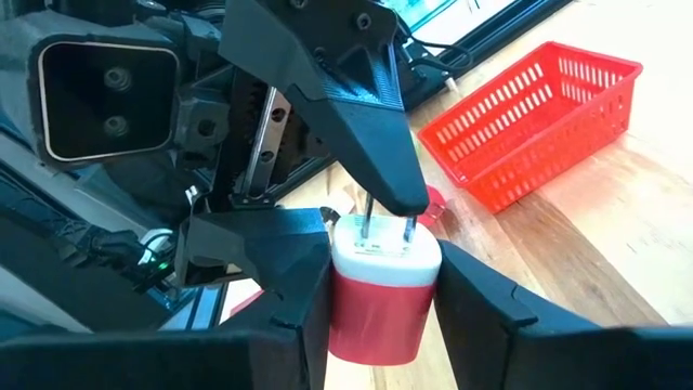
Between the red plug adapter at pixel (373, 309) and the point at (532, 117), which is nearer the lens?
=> the red plug adapter at pixel (373, 309)
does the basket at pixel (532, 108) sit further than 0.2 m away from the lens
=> yes
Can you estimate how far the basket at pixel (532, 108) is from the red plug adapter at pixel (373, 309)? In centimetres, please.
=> 34.2 cm
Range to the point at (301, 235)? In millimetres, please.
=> 154 mm
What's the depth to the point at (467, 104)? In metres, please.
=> 0.356 m
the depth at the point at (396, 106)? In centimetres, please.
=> 11.1 cm
